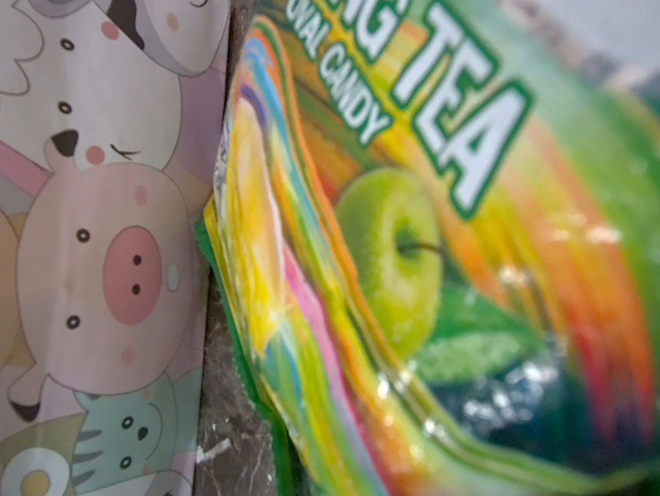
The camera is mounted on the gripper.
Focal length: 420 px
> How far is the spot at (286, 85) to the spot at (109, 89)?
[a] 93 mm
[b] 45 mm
[a]
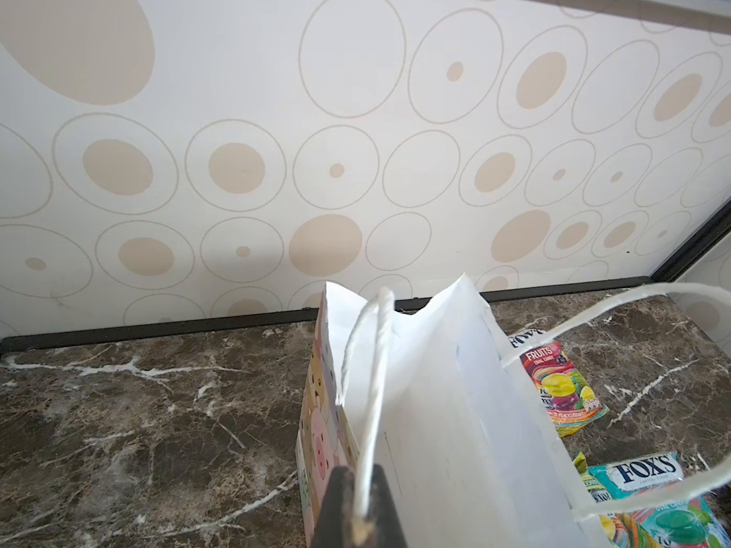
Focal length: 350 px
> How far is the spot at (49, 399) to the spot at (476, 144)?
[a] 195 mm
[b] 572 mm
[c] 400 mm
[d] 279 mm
[b]
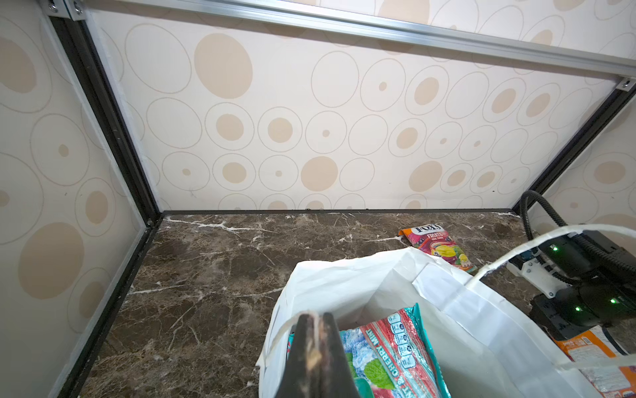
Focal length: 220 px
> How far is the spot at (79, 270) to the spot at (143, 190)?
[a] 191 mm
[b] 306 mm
[a]
